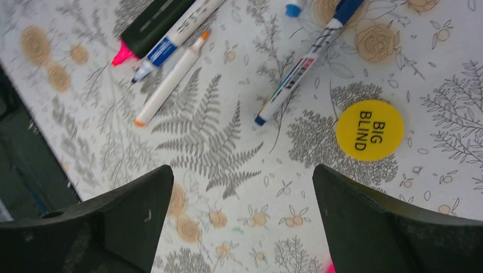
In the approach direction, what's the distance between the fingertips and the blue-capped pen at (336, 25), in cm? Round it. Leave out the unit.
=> 10
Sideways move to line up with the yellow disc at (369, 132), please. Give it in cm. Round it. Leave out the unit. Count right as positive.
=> 10
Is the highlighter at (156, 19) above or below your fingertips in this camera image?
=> above
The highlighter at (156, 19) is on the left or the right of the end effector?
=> left
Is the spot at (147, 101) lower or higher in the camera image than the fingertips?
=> higher
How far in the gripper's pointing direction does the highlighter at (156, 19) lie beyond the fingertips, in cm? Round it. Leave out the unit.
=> 13
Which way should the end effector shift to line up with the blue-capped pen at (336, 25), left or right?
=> right
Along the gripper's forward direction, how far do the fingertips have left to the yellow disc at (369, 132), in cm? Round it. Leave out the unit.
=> 5
